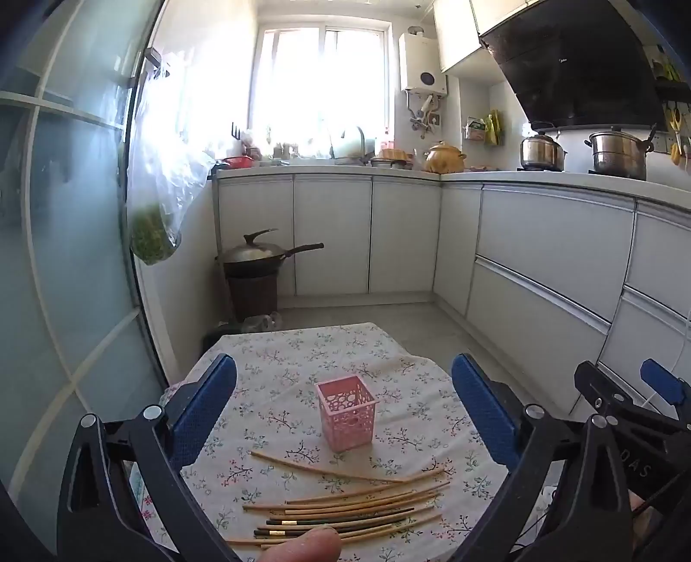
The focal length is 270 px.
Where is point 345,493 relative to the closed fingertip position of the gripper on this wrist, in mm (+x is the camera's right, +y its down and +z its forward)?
(0, 268, 164)

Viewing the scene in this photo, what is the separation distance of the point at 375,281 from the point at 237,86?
180.1 cm

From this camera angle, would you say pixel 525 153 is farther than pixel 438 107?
No

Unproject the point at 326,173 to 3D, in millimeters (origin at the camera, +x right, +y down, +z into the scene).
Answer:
(-98, -557, 1276)

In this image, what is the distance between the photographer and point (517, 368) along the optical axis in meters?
0.85

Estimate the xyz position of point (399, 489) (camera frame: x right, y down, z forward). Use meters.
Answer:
(0.079, 0.303, 0.297)

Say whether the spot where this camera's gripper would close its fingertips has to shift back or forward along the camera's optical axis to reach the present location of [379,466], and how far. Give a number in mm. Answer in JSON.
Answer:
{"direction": "forward", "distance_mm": 210}

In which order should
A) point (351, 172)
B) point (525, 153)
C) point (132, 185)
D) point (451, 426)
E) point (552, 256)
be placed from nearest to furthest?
point (132, 185)
point (451, 426)
point (552, 256)
point (525, 153)
point (351, 172)

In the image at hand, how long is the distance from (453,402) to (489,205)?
85.5 centimetres

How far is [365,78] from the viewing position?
65.72 inches

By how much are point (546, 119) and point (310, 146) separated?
61.99 inches

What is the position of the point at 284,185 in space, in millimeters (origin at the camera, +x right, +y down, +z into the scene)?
(-308, -492, 1263)

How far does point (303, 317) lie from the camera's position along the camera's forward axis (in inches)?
55.44

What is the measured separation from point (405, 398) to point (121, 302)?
1.956 ft

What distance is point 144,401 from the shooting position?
1.324 feet

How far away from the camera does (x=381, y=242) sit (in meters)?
1.44

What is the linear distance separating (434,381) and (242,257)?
0.88 meters

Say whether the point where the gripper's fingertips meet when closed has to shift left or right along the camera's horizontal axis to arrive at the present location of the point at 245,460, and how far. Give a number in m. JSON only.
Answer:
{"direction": "left", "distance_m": 0.161}

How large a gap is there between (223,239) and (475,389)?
1.41m

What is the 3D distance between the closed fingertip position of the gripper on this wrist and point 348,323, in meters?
1.25

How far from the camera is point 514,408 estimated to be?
71mm

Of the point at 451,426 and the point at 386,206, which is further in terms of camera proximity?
the point at 386,206

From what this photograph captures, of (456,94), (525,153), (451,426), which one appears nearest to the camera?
(451,426)

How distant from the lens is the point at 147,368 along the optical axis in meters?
0.44

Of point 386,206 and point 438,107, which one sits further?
point 438,107

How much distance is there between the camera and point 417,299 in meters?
1.60

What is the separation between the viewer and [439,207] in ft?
4.63
